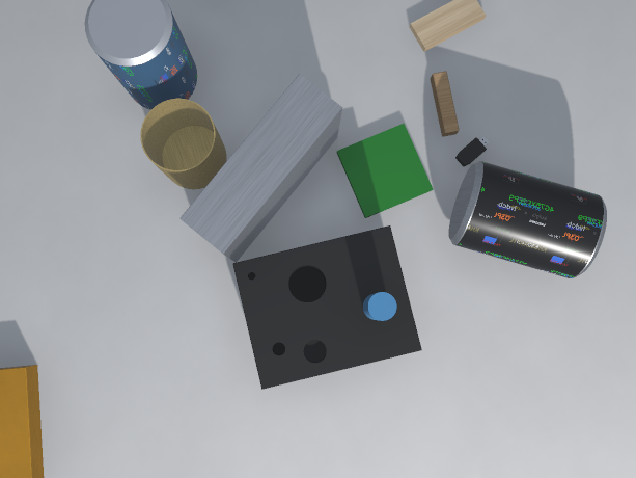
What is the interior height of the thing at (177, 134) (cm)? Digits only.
7
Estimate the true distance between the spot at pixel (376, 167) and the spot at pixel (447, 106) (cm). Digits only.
8
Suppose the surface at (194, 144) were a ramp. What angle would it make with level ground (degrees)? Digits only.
0
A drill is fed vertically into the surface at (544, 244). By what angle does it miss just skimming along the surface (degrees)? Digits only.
54
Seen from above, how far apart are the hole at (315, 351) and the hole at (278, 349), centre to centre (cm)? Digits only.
3
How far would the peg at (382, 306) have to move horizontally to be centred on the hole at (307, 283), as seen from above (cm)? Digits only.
6
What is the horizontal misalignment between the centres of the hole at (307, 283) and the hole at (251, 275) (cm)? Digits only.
5
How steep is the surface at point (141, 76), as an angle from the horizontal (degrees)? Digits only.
90
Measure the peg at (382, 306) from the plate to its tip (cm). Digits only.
5
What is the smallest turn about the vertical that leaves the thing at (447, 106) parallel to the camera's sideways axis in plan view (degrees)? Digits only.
79
